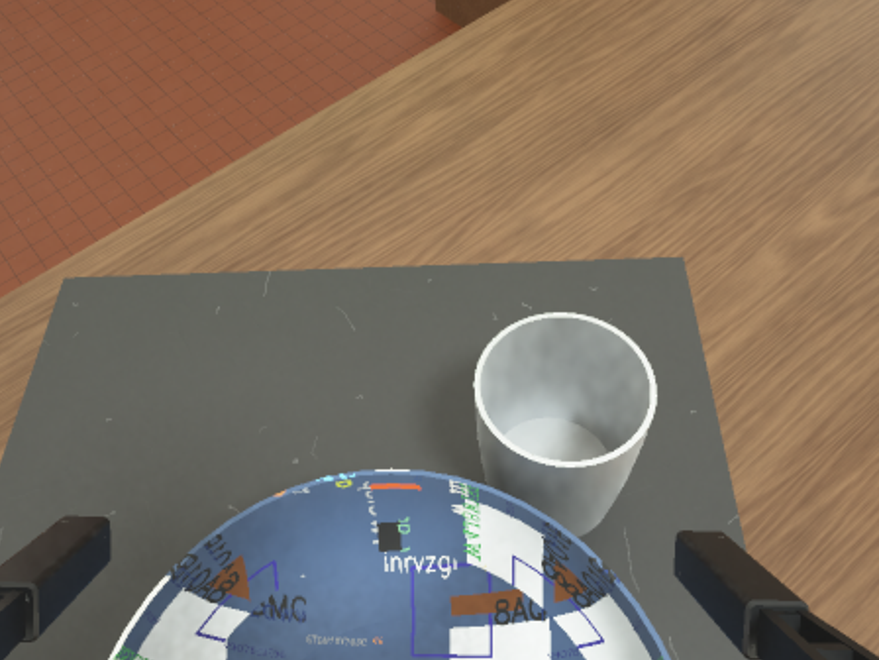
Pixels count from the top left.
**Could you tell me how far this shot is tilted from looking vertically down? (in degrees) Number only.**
35

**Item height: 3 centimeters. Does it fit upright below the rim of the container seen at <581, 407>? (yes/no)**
Yes.

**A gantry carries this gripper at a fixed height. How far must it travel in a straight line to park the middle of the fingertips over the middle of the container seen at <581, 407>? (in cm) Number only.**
8

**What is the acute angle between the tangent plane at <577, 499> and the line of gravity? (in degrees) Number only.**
2

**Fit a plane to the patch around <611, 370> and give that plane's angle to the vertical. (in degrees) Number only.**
2

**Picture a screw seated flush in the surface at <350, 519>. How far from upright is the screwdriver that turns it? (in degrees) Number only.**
70

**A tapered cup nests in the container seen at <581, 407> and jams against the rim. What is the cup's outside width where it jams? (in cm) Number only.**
5

